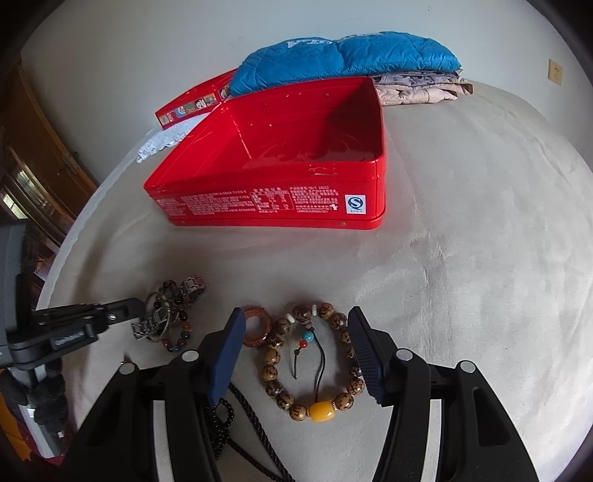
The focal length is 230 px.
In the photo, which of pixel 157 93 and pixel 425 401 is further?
pixel 157 93

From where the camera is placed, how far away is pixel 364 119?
285mm

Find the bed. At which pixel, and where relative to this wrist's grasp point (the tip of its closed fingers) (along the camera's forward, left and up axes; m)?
[463,259], offset (0.014, -0.130, 0.031)

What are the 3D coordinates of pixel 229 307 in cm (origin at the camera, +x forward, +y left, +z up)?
(17.5, 5.3, -4.5)

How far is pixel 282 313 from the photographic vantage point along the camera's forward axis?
6.34 inches

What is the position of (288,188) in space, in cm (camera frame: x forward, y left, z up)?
(16.5, 0.6, 4.8)

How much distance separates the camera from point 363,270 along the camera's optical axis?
16.4 centimetres

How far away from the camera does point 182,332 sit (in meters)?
0.166

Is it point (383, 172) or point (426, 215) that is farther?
point (426, 215)

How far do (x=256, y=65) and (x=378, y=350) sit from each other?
0.524m

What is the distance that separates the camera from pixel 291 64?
0.325 m

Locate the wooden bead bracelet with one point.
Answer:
(311, 363)

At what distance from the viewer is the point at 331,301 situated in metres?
0.157

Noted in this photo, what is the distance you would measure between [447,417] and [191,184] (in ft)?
0.755

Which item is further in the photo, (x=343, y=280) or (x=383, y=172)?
(x=343, y=280)

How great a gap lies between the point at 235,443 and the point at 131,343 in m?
0.150

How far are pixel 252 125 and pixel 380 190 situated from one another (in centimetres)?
30.3

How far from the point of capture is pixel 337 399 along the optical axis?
0.370 feet

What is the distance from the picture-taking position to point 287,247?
0.634ft
